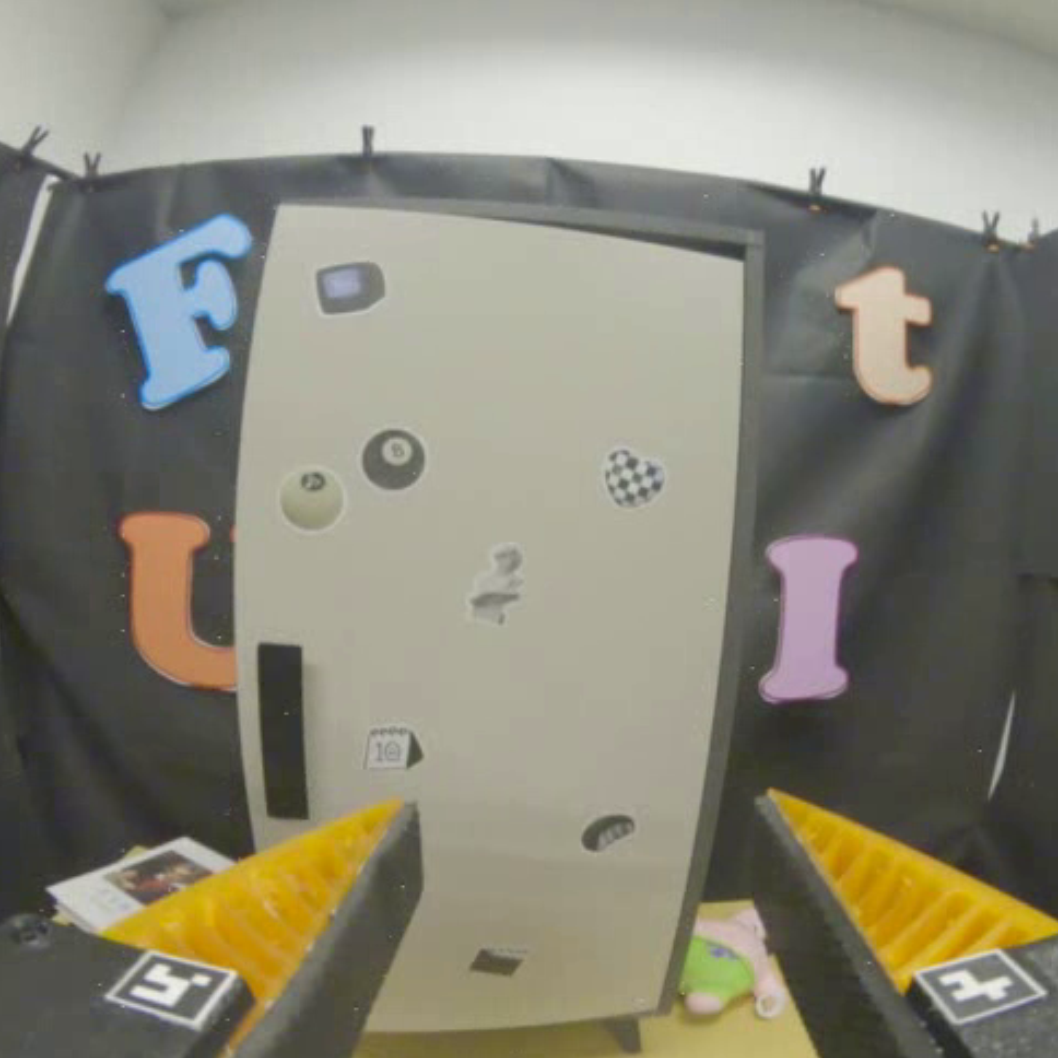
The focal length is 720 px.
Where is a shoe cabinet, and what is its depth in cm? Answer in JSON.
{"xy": [709, 610], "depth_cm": 53.4}
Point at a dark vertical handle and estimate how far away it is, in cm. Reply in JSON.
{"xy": [280, 729], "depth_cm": 48.3}
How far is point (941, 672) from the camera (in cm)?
113.8
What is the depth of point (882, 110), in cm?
112.8
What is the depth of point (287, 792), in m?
0.48
